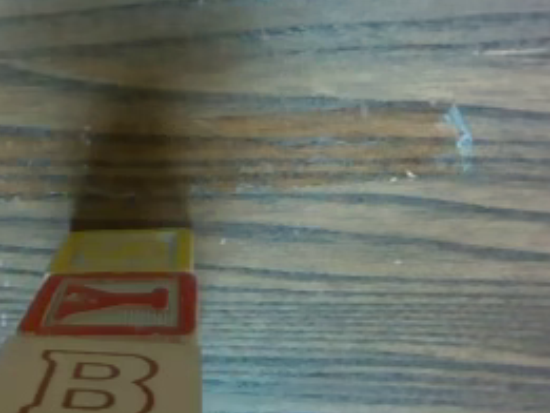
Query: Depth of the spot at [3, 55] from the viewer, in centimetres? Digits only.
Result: 15.0
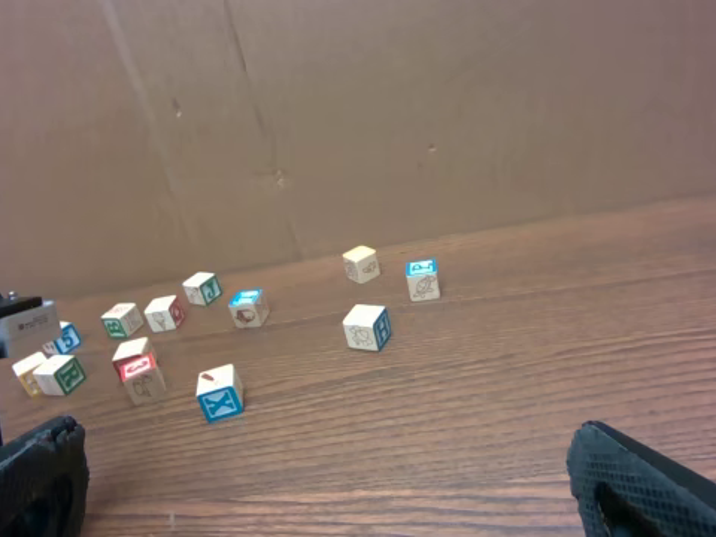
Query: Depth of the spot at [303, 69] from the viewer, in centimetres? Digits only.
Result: 54.8
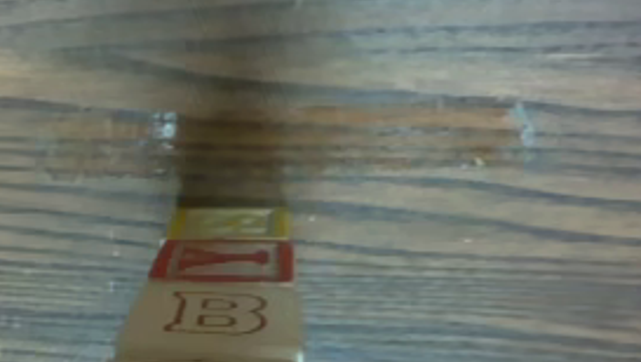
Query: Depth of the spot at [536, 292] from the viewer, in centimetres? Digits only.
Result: 21.6
